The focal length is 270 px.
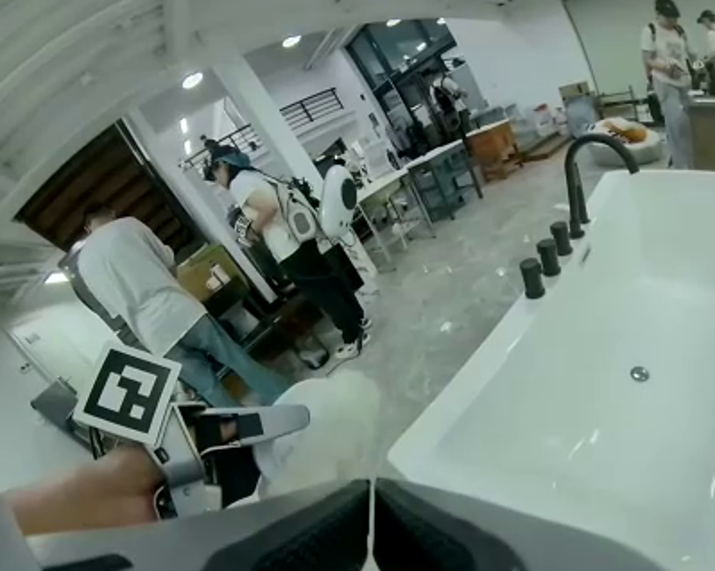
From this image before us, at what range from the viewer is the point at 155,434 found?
0.457 ft

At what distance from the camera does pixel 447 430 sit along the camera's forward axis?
40.6 cm

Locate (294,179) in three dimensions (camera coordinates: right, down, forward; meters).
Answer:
(-0.368, -0.633, 1.603)

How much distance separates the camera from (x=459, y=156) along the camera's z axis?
332.6 cm

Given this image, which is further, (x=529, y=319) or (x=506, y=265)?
(x=506, y=265)

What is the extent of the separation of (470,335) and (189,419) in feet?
4.689

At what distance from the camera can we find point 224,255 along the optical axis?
90.73 inches

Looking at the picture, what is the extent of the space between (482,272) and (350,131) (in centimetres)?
863.9

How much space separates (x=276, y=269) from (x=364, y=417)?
105.86 inches

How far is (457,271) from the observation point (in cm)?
205.7

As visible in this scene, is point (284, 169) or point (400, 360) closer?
point (400, 360)

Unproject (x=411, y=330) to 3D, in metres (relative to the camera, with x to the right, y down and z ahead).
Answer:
(0.350, 0.285, 1.718)

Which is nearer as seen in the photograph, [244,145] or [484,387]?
[484,387]

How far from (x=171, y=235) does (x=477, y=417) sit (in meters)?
3.827

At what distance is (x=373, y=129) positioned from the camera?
8669 mm

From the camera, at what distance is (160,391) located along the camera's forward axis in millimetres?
158

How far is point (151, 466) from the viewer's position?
139 millimetres
